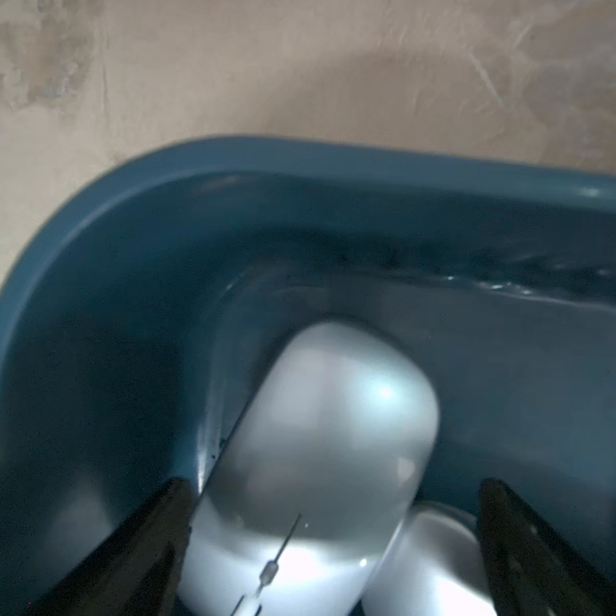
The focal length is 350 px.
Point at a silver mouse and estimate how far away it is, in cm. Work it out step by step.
Position in the image: (316, 427)
Edge pixels: (225, 445), (400, 529)
Size in pixels = sqrt((400 - 225)^2 + (529 - 445)^2) = 194 px
Real size ≈ 5.7 cm
Depth = focal length * real size / size in pixels = 350 * 5.7 / 194 = 10.3 cm
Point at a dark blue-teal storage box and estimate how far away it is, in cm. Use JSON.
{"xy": [328, 159], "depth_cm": 5.6}
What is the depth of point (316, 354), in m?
0.102
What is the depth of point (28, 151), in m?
0.128
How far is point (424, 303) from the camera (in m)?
0.120
